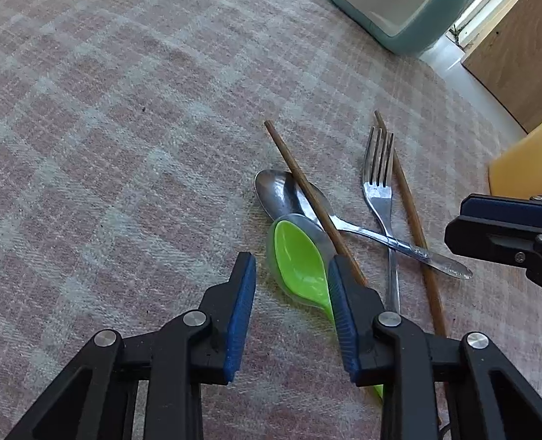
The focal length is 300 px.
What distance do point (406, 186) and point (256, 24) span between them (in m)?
0.173

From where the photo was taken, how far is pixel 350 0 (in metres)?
0.241

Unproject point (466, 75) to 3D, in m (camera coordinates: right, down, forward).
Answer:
(0.291, -0.208, 0.336)

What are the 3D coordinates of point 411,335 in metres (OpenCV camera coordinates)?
(0.037, 0.032, 0.070)

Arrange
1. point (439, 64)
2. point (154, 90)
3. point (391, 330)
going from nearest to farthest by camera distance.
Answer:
point (391, 330), point (154, 90), point (439, 64)

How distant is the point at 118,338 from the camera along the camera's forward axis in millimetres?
71

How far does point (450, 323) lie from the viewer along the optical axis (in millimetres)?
171

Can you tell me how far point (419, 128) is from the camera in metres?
0.228

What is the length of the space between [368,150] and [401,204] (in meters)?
0.044

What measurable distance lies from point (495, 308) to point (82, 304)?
0.284m

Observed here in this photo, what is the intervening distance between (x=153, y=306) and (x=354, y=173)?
141 mm

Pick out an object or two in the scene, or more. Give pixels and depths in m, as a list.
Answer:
- plaid tablecloth [70, 99]: 0.135 m
- metal spoon [284, 190]: 0.148 m

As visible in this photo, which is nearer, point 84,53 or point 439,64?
point 84,53

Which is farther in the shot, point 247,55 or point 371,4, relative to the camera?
point 371,4

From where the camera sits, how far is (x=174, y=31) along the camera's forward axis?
0.575 ft

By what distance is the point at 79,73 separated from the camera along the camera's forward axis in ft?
0.462

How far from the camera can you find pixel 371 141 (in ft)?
0.650

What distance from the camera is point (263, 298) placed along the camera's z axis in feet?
0.459
